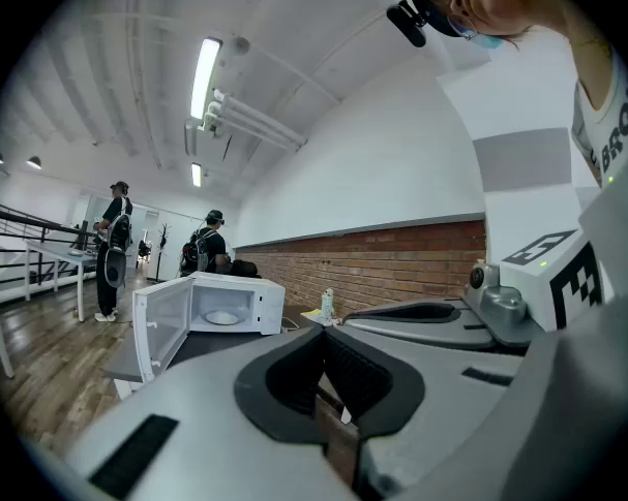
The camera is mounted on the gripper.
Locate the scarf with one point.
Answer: no scarf in this image
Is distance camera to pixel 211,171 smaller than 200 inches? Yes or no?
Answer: yes
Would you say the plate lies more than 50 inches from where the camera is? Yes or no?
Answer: no
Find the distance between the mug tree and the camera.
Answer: can't see any mug tree
